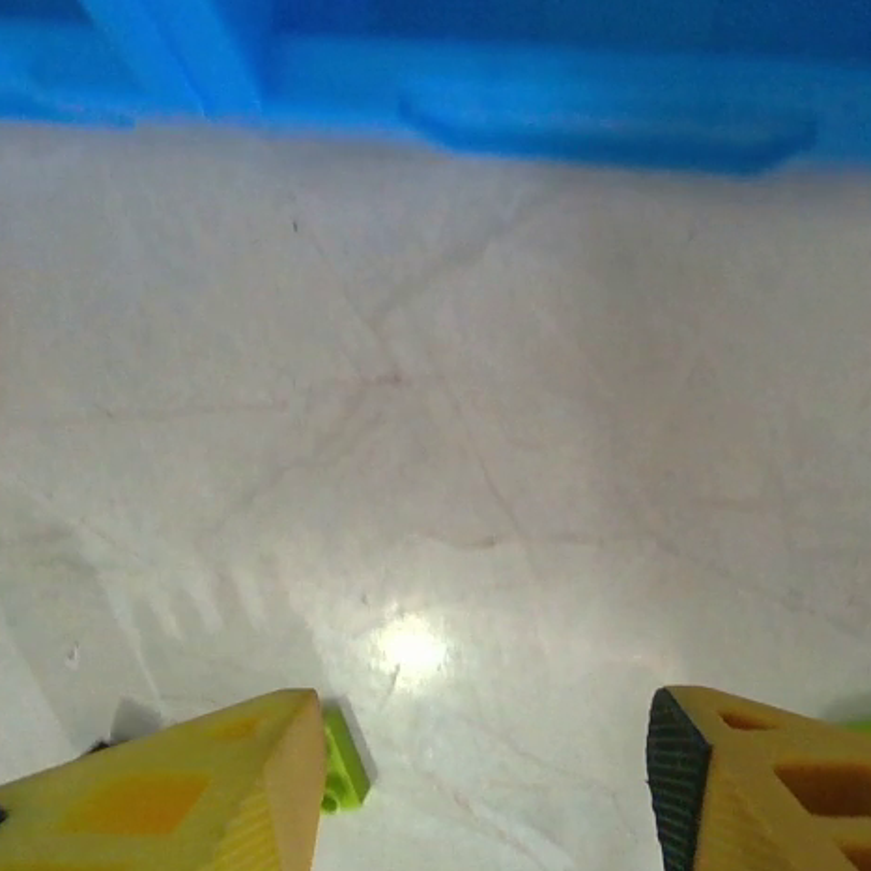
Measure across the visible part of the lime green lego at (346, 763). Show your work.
Real span ≈ 2.7 cm
Endpoints: (345, 810), (347, 722)
Span in pixels = √((347 - 345)² + (810 - 722)²) = 88 px
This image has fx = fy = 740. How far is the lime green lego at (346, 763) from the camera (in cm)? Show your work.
Depth = focal length · real span / span in pixels = 740 · 2.7 / 88 = 22.7 cm
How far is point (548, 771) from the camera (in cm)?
23.0
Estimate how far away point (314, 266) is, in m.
0.21
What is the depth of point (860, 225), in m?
0.18
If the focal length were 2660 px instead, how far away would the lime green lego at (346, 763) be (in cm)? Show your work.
Depth = focal length · real span / span in pixels = 2660 · 2.7 / 88 = 81.6 cm
